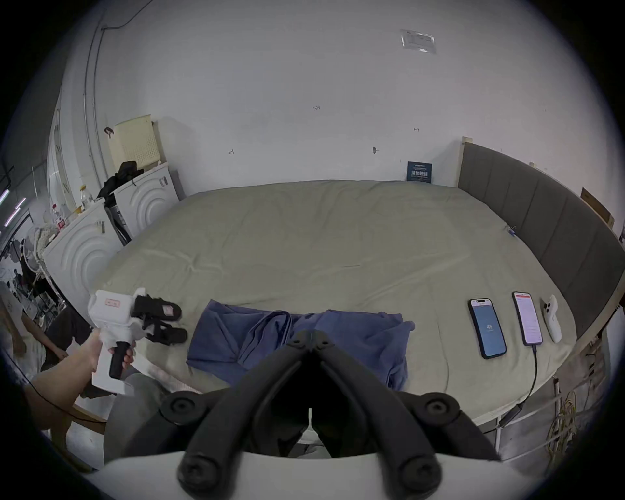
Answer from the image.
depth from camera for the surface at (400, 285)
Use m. About 0.395 m from the camera.
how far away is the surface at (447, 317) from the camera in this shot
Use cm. 30.9 cm from the camera.
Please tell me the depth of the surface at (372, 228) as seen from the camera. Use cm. The depth is 59.2 cm.
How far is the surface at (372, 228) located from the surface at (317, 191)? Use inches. roughly 17.0 in
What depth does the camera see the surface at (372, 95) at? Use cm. Estimated at 79.1 cm.
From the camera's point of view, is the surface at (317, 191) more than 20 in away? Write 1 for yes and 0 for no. 1
